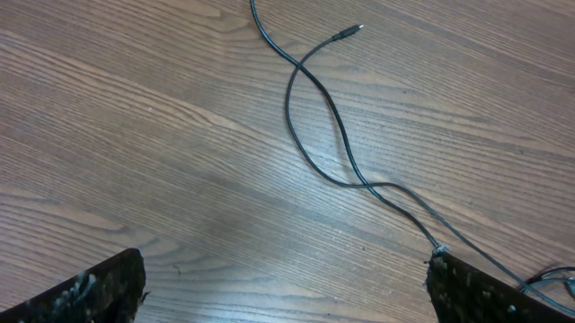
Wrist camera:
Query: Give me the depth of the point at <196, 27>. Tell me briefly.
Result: Around 35.7 centimetres.
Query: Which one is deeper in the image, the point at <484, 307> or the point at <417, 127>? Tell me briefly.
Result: Looks like the point at <417, 127>.
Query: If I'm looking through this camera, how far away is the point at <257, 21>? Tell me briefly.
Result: 36.0 centimetres.
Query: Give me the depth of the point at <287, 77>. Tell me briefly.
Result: Looks like 36.3 centimetres.
